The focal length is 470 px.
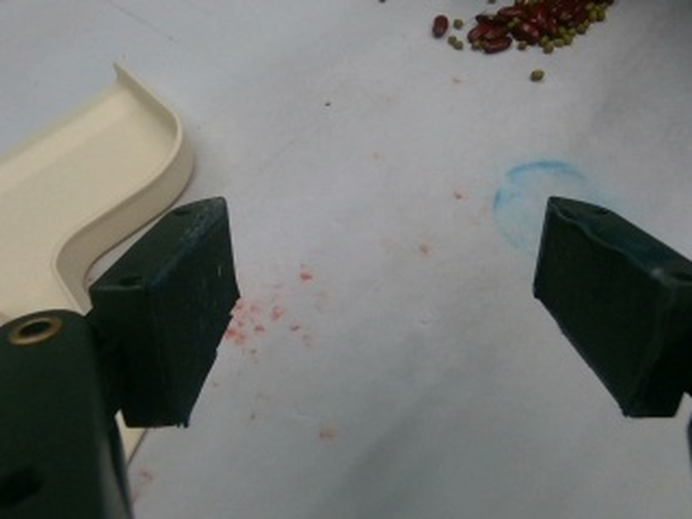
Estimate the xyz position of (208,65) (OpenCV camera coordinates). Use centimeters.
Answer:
(-7.5, -10.7, 25.9)

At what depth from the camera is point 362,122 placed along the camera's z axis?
21.7 centimetres

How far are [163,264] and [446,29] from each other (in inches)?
8.74

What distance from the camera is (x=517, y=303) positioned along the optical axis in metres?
0.159

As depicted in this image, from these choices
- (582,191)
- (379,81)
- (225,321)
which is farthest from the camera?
(379,81)

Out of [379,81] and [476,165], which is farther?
[379,81]

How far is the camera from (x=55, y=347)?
0.071 metres

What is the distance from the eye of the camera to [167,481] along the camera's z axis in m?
0.144

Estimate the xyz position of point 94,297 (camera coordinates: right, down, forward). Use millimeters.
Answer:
(-40, 6, 76)

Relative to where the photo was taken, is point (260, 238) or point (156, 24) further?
point (156, 24)

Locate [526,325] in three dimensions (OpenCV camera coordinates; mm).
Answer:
(60, 22, 154)

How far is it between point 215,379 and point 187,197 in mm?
86

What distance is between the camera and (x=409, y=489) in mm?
134

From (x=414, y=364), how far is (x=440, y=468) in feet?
0.106

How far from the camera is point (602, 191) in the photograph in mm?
178

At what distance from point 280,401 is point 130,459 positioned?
0.050m

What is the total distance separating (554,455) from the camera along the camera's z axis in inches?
5.23

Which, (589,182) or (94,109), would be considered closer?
(589,182)

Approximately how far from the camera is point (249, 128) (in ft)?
0.740

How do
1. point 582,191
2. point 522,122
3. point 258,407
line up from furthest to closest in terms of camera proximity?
1. point 522,122
2. point 582,191
3. point 258,407

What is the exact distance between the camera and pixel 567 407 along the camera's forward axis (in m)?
0.139

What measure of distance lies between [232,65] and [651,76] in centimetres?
20.8

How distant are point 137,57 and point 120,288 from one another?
0.248 m
